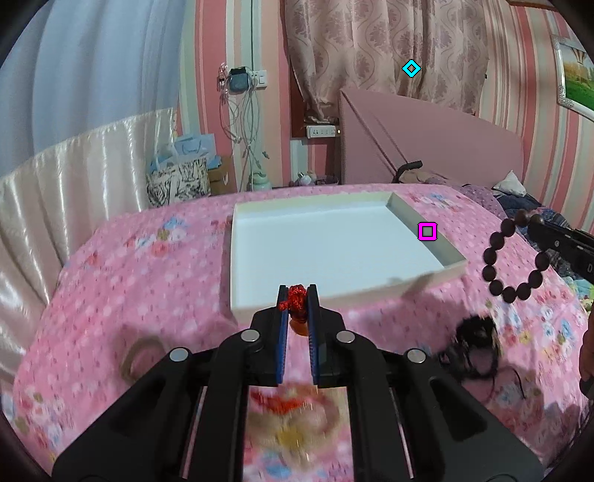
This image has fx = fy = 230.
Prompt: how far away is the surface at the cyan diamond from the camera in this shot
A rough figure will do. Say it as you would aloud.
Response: Eighty-eight centimetres.

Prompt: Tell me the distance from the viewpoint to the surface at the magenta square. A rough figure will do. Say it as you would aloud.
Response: Thirty-six centimetres.

